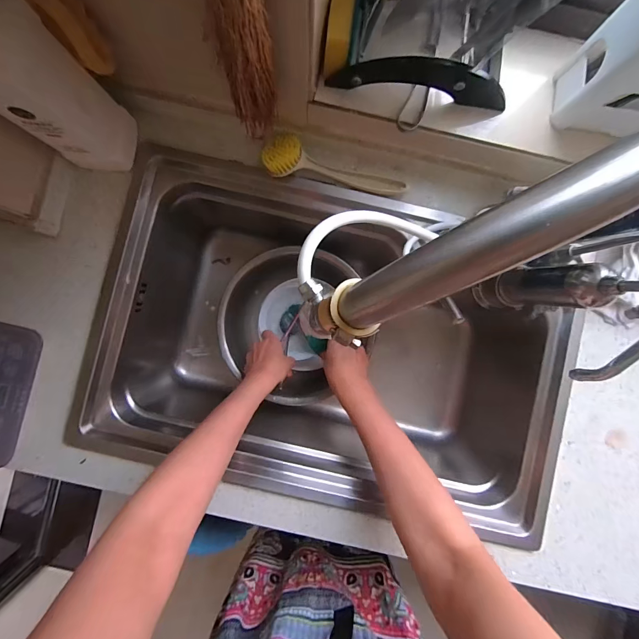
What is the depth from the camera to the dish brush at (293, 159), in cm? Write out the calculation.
Edge pixels: (260, 159), (406, 184)
Real span parallel to the image plane ≈ 20.6 cm
Apparent span = √((406 − 260)² + (184 − 159)²) = 148 px
Focal length ≈ 340 px
Depth = focal length × real span ÷ apparent span = 340 × 20.6 ÷ 148 = 47.3 cm
